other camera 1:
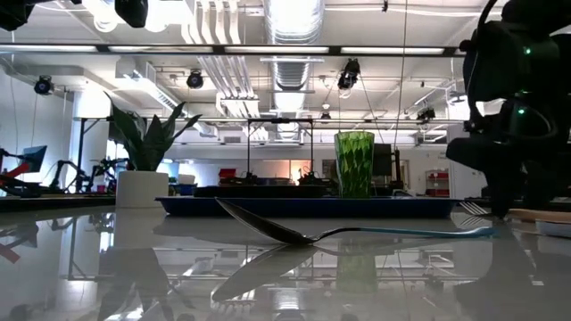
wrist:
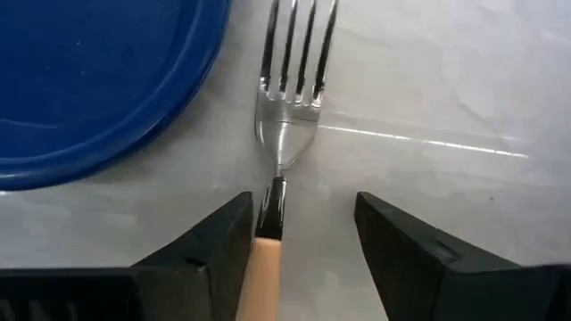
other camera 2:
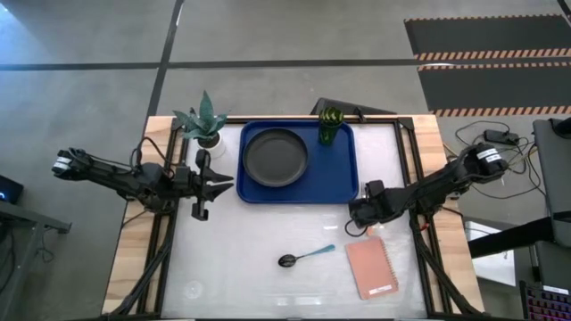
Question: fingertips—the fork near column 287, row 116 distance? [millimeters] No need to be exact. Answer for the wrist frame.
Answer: 36 mm

